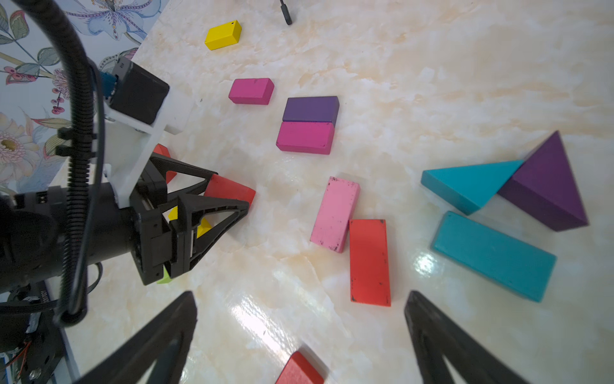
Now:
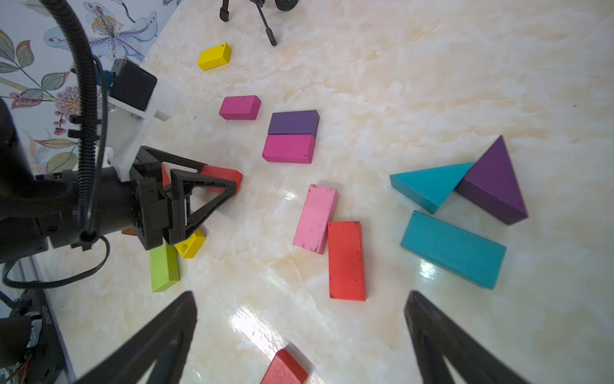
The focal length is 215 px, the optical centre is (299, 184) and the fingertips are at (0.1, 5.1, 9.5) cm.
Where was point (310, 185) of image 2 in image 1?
[330, 178]
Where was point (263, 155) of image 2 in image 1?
[277, 143]
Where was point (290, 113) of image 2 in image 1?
[307, 99]
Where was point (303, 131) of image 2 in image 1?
[321, 118]
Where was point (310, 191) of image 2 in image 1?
[329, 184]
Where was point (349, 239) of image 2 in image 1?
[373, 238]
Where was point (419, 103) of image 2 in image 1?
[453, 92]
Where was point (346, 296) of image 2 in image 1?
[369, 300]
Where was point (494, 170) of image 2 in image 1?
[548, 170]
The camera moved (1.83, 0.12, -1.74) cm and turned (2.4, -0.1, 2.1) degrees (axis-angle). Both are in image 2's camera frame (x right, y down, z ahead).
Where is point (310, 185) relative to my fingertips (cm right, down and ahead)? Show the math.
Match in image 1: (330, 178)
Lens distortion: small
With the camera's turn undone = (330, 178) rotated by (-2.4, 0.1, -2.1) degrees = (330, 186)
Parallax in x = 330 - 310 = 20 px
Pixels from centre = 330 - 299 = 31 px
Depth = (focal length × move right - pixels from centre × move ahead) / parallax = (215 × 1.83 - 31 × (-1.74)) / 20 = (393.45 - (-53.94)) / 20 = 447.39 / 20 = 22.4 cm
Right of the camera = (x - centre x) × depth / focal length = (310 - 299) × 22.4 / 215 = 1.1 cm
Down from the camera = (y - centre y) × depth / focal length = (185 - 184) × 22.4 / 215 = 0.1 cm
From the fingertips = (right, down, depth) - fingertips = (1.1, 0.1, 22.4) - (0.1, 5.1, 9.5) = (1.0, -5.0, 12.9) cm
Would closing now pinch that exact spot? no
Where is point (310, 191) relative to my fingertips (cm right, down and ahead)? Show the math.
Match in image 1: (329, 184)
Lens distortion: small
With the camera's turn undone = (329, 184) rotated by (-2.4, 0.1, -2.1) degrees = (330, 192)
Parallax in x = 330 - 310 = 20 px
Pixels from centre = 330 - 299 = 31 px
Depth = (focal length × move right - pixels from centre × move ahead) / parallax = (215 × 1.83 - 31 × (-1.74)) / 20 = (393.45 - (-53.94)) / 20 = 447.39 / 20 = 22.4 cm
Right of the camera = (x - centre x) × depth / focal length = (310 - 299) × 22.4 / 215 = 1.1 cm
Down from the camera = (y - centre y) × depth / focal length = (191 - 184) × 22.4 / 215 = 0.7 cm
From the fingertips = (right, down, depth) - fingertips = (1.1, 0.7, 22.4) - (0.1, 5.1, 9.5) = (1.0, -4.4, 12.9) cm
Would closing now pinch that exact spot? no
